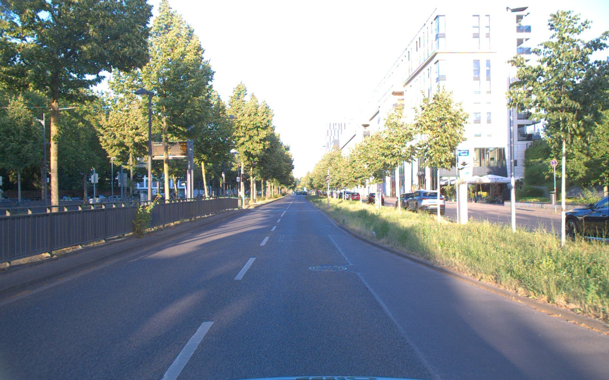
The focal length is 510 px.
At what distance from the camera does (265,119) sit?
48.6 metres

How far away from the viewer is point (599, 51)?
38.1ft

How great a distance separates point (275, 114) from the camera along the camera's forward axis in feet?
168

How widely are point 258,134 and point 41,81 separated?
3919cm

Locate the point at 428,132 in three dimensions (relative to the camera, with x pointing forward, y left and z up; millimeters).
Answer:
(22969, -5335, 2319)

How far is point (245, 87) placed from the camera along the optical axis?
50.7 metres

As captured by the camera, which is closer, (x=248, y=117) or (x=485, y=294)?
(x=485, y=294)

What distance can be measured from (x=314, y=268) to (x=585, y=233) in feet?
23.8

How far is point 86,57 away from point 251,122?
38.2 meters

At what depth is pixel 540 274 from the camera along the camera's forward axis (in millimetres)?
7518

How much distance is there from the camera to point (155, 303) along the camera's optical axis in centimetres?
702

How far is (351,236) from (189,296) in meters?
11.5

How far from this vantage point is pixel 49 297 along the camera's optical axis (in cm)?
738

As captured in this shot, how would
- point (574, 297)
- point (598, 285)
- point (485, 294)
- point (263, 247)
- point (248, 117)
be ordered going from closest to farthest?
point (598, 285) → point (574, 297) → point (485, 294) → point (263, 247) → point (248, 117)

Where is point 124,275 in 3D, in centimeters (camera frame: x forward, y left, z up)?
(933, 337, -154)

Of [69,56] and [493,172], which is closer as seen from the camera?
[69,56]

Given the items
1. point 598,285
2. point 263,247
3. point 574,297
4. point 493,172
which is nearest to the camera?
point 598,285

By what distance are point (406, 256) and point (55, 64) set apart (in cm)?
889

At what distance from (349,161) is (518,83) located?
3923 centimetres

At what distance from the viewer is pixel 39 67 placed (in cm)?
1024

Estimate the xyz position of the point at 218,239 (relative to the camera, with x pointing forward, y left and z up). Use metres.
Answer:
(16.68, 2.95, -1.62)

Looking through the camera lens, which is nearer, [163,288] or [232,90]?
[163,288]

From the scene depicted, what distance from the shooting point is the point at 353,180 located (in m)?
51.2
